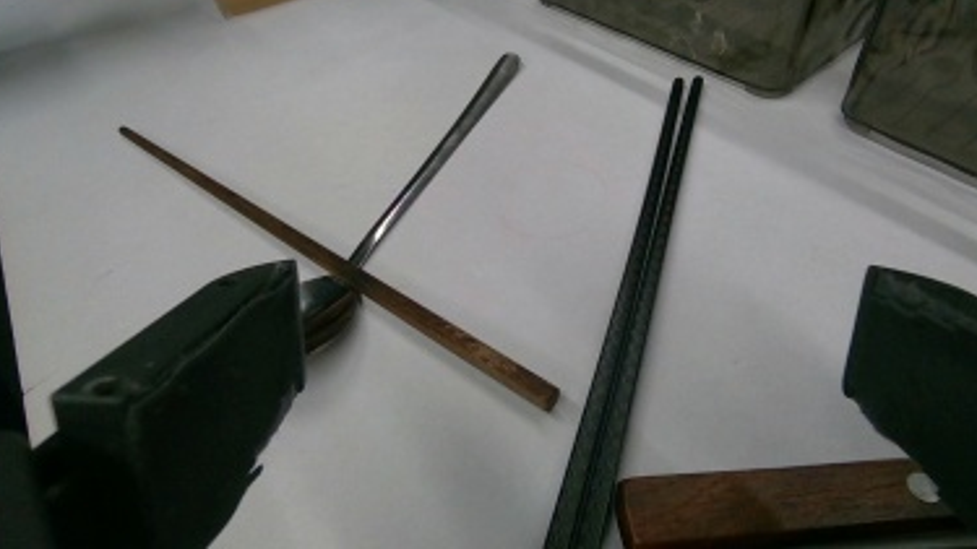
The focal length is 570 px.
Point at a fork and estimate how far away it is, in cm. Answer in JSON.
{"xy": [801, 506], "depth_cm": 11.5}
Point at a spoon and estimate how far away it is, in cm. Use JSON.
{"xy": [412, 193], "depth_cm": 21.2}
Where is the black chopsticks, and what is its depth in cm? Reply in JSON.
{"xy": [634, 303], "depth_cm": 16.4}
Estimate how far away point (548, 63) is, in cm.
26.1
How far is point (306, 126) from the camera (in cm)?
25.4
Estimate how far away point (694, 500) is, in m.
0.118
